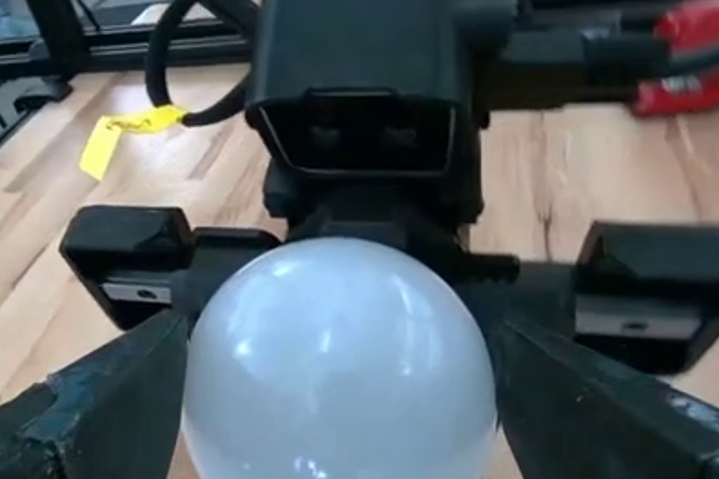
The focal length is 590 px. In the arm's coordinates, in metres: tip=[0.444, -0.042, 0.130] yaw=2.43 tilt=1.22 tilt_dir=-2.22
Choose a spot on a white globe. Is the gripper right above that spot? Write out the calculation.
White globe: at (224, 361)
Where the gripper would land: (341, 337)
Error right in the image ≈ -0.019 m
Error up in the image ≈ -0.009 m
Image right, in the arm's axes = (cos(yaw), sin(yaw)) = (cos(2.43), sin(2.43)) = (-0.757, 0.653)
Image up, in the arm's axes = (-sin(yaw), cos(yaw)) = (-0.653, -0.757)
Move = error right * image right + error up * image up = -0.019 * (-0.757, 0.653) + (-0.009) * (-0.653, -0.757) = (0.020, -0.006) m
Target = tip + move = (0.444, -0.042) + (0.020, -0.006) = (0.464, -0.048) m
Distance to move = sqrt(0.020^2 + (-0.006)^2) = 0.021 m
Lined up (within 0.02 m)? 0.021 >= 0.02, so no
